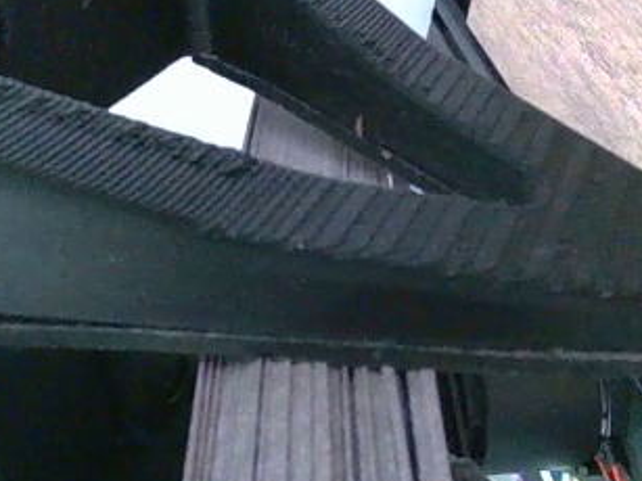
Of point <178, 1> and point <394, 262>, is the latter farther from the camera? Nope.
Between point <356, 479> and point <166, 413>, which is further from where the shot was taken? Point <166, 413>.
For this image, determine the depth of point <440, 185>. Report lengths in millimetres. 82mm.
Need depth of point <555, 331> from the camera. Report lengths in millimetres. 62mm.
